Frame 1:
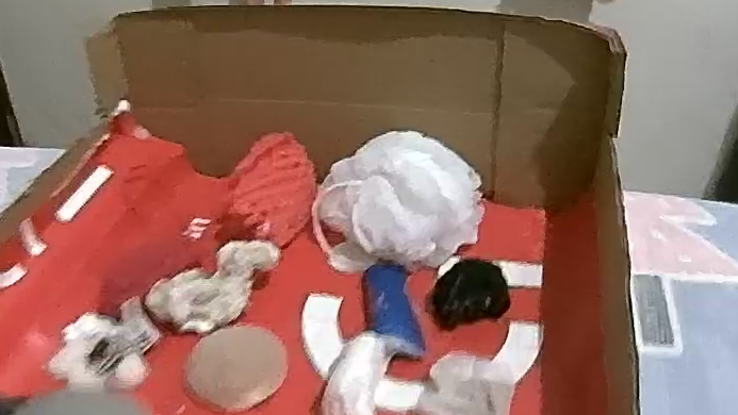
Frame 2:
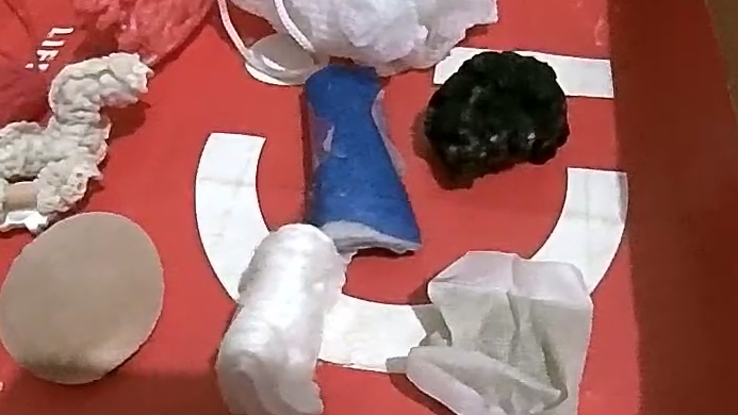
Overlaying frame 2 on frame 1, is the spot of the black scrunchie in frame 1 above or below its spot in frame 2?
Below.

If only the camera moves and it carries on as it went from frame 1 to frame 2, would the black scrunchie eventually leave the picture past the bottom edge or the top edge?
The top edge.

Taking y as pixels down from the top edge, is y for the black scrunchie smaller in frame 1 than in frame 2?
No.

